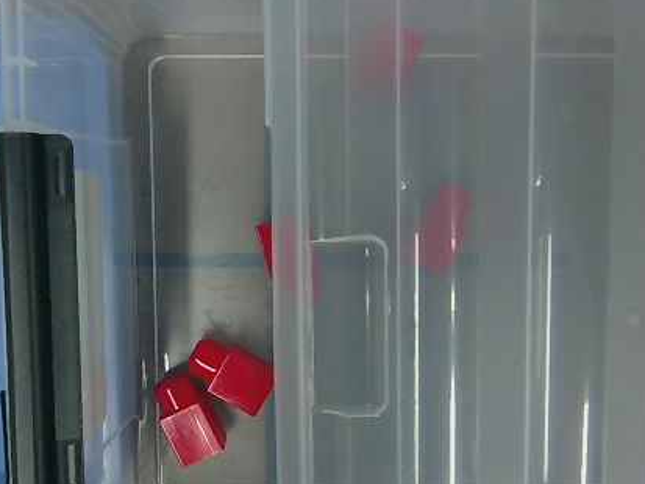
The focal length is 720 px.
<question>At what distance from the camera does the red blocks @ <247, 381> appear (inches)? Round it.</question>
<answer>18 in</answer>
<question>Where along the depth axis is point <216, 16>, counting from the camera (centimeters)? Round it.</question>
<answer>45 cm</answer>
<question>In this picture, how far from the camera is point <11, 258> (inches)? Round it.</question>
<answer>12 in</answer>
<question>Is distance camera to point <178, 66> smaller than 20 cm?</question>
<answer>no</answer>
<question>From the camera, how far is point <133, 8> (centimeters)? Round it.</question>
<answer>43 cm</answer>
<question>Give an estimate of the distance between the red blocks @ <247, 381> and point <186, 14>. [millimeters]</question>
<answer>234 mm</answer>
